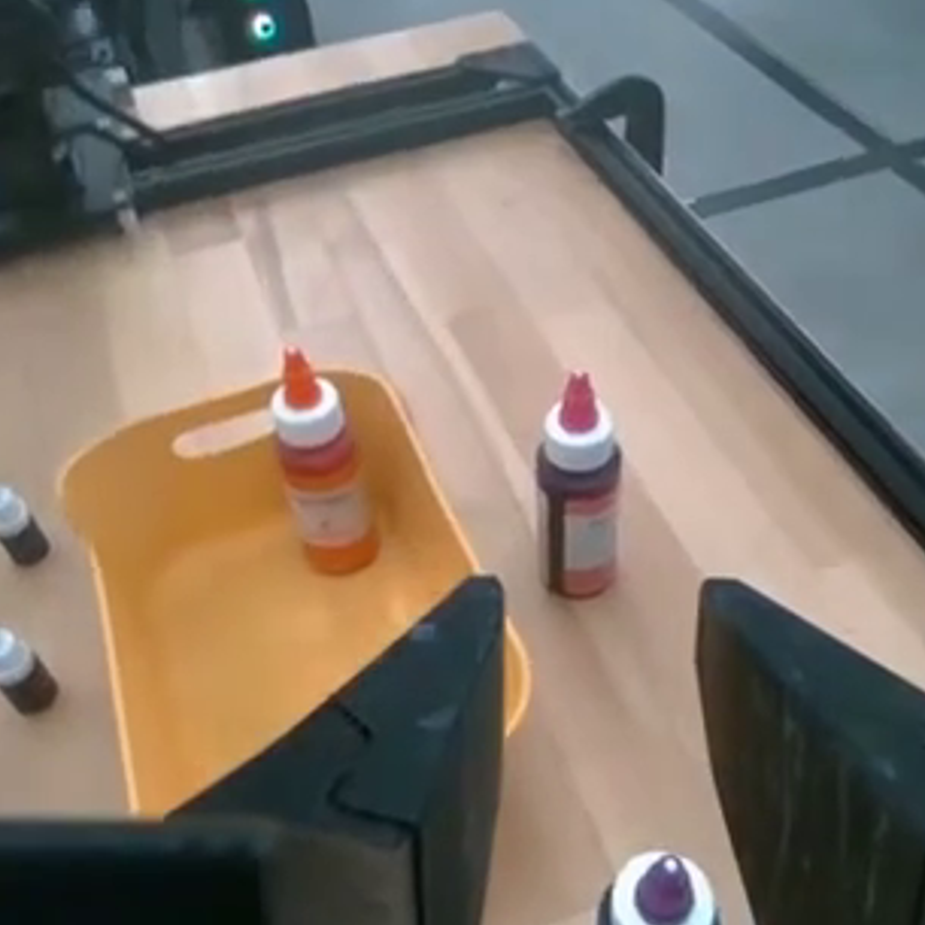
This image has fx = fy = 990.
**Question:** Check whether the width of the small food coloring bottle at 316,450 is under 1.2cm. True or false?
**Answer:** false

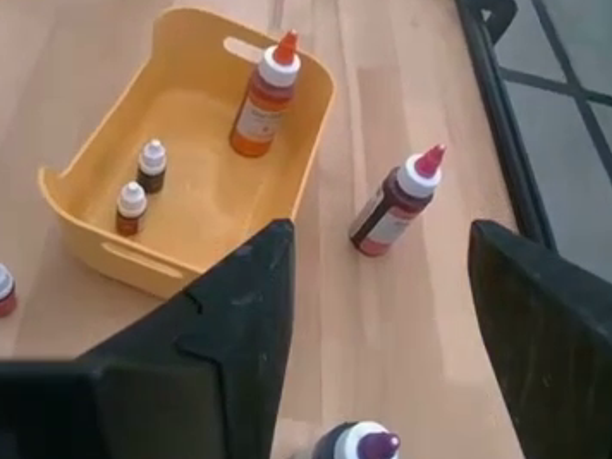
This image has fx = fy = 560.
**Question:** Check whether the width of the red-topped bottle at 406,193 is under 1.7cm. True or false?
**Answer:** false

